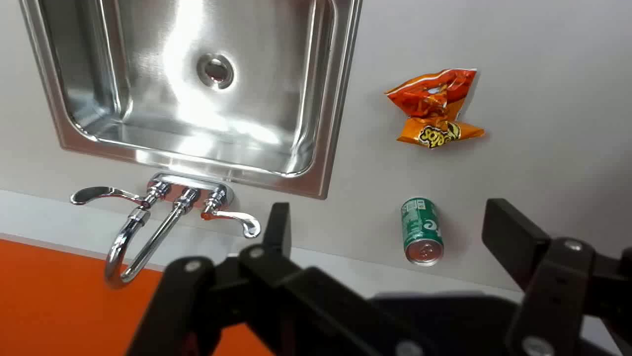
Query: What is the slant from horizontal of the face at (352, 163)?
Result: 0°.
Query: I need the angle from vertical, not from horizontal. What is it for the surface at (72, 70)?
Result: 5°.
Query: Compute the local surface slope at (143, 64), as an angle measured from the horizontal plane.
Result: 3°.
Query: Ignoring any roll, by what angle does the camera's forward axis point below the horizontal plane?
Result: 57°.
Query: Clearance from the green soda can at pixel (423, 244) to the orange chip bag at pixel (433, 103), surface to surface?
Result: 124 mm.
